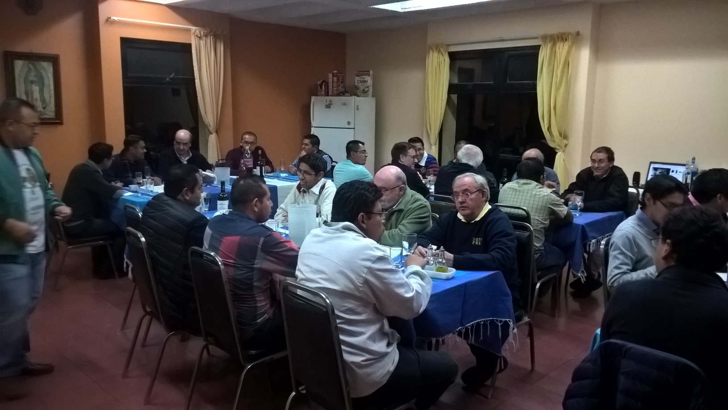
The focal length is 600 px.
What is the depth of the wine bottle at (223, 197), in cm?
406.3
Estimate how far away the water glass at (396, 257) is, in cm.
304.2
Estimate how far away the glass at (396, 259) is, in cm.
304.2
